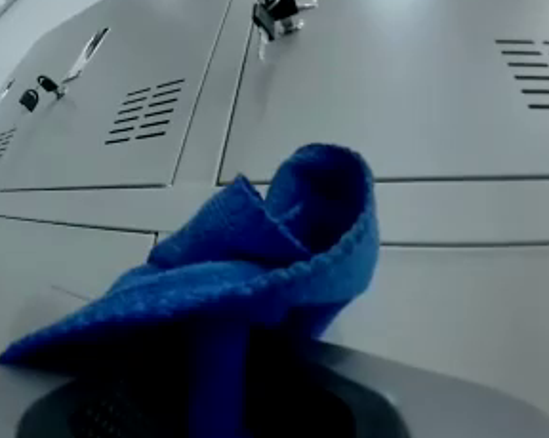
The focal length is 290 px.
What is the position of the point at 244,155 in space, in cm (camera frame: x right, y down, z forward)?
(-1.7, -3.8, 16.7)

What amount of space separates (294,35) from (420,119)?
0.401 ft

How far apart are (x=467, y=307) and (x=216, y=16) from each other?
1.016 feet

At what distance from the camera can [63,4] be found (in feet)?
1.937

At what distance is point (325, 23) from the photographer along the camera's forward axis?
0.647ft

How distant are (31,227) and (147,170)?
0.130 metres

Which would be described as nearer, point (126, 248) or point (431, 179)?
point (431, 179)

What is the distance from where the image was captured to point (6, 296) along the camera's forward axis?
0.173 meters

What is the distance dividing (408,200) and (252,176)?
81 millimetres

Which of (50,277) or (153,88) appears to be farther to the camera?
(153,88)

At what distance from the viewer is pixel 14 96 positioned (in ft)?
1.199

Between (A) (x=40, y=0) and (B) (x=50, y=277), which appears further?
(A) (x=40, y=0)

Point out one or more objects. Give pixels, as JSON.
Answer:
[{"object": "cloth", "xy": [246, 267]}]

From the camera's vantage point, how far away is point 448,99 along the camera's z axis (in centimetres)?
14.6

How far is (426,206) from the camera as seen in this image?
0.129 metres

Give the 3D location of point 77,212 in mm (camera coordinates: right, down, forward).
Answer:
(-148, -2, 186)

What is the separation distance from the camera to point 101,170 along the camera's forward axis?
19.7 centimetres

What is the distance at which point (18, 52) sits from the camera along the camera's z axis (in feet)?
1.606
